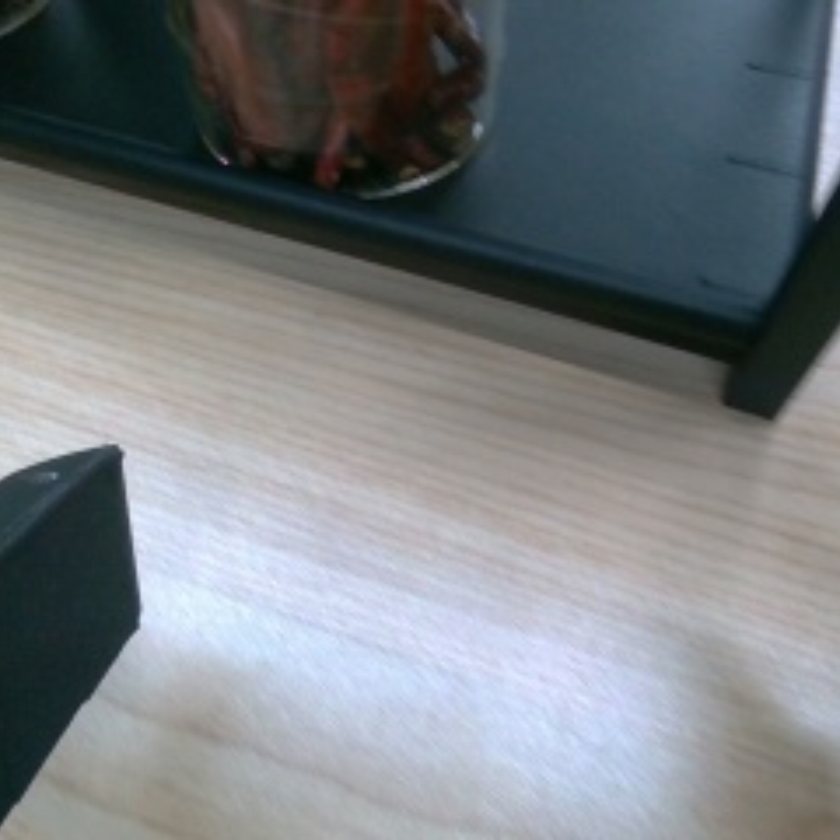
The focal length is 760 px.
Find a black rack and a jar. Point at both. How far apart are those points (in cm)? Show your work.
Black rack: pixel (624, 218), depth ~ 14.8 cm
Jar: pixel (341, 89), depth ~ 13.7 cm
Offset across the image ~ 5.8 cm
Depth offset = 14.8 - 13.7 = 1.1 cm
Straight-line distance = sqrt(offset across the image**2 + depth offset**2) = sqrt(5.8**2 + 1.1**2) = 5.9 cm
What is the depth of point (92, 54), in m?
0.173
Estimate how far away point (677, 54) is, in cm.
18.3
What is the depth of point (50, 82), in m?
0.166
